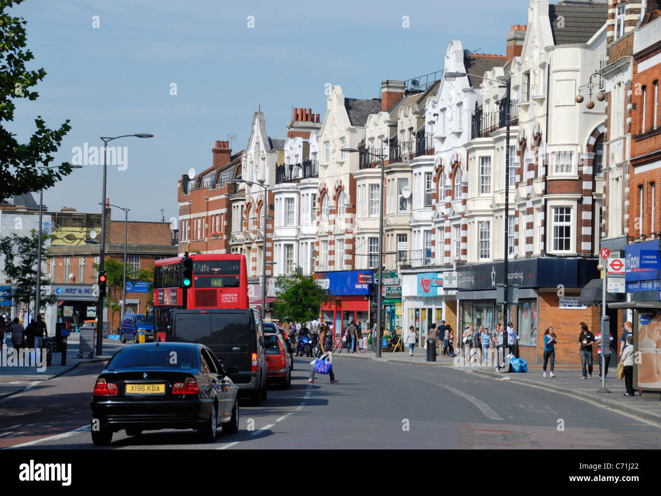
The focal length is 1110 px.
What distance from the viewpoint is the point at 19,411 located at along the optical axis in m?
21.6

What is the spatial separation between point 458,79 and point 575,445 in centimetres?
4860

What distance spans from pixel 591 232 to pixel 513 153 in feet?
24.2

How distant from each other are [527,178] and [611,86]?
9055mm

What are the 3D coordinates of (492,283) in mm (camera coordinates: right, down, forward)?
(8001, 1768, 54574)

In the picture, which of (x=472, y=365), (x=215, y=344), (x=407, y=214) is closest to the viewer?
(x=215, y=344)

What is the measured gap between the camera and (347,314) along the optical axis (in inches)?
3017

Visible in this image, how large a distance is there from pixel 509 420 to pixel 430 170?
46015mm

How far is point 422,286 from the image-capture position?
65.4m

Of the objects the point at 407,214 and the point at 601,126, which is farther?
the point at 407,214

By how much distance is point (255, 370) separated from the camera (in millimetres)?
22498

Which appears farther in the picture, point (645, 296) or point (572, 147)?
point (572, 147)

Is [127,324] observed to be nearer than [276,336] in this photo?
No

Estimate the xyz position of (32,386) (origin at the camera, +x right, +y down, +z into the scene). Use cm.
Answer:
(-795, 368, 2952)

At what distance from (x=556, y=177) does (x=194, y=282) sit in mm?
17185

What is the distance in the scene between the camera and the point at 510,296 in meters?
41.4

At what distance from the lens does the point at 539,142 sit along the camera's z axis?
50.1m

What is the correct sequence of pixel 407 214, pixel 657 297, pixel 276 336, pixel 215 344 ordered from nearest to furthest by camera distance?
pixel 215 344 → pixel 276 336 → pixel 657 297 → pixel 407 214

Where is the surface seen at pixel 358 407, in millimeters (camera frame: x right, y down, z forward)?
(557, 3209, 22313)

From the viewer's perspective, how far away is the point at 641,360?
85.0ft

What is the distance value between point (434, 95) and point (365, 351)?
17428 mm

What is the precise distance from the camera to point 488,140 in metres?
56.9
